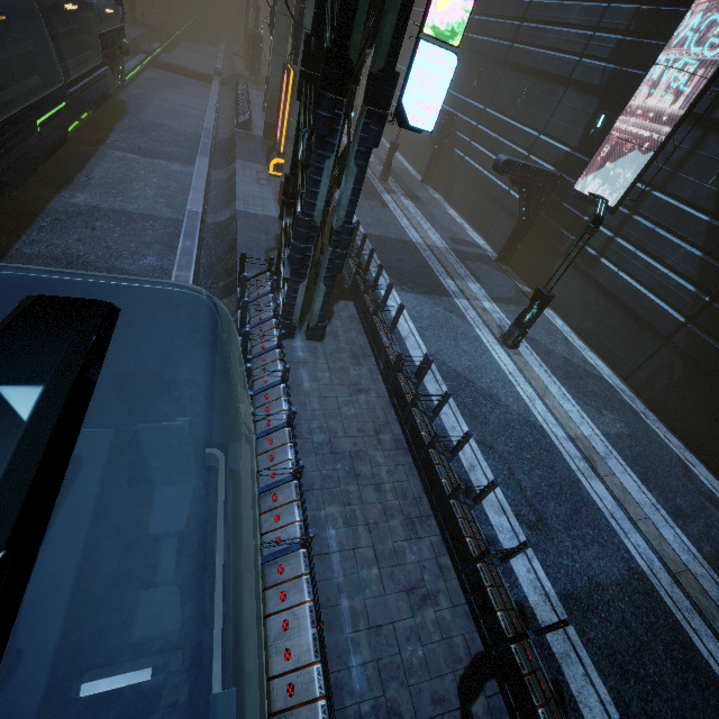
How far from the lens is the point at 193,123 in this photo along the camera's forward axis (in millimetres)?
26406

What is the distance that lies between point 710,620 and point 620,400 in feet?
23.9

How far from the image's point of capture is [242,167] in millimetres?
19594

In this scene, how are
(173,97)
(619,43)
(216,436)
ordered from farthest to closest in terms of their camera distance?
(173,97) > (619,43) > (216,436)

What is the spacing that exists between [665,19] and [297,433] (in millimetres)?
20017

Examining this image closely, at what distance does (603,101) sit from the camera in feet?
51.7

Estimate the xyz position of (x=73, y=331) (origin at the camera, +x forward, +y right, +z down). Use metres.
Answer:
(2.27, -1.80, -0.17)

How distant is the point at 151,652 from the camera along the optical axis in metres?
2.42

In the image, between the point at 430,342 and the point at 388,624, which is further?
the point at 430,342

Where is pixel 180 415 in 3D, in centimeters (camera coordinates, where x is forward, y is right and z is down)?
(460, -229, 71)

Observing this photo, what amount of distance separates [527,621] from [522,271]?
674 inches

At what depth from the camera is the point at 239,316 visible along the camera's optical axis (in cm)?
966

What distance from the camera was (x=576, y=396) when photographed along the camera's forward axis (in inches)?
505

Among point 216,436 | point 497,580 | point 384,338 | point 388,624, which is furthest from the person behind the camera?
point 384,338

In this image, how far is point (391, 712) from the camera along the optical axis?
5.31 metres

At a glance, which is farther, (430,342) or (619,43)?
(619,43)

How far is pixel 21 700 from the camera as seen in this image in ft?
7.95

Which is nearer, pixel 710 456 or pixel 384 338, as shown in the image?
pixel 384 338

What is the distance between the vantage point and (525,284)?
19.1m

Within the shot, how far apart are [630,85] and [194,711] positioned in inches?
875

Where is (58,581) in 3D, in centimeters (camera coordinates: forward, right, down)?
(291, -243, 179)

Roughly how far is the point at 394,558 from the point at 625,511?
6.88 meters

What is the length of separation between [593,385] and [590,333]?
3.42 meters
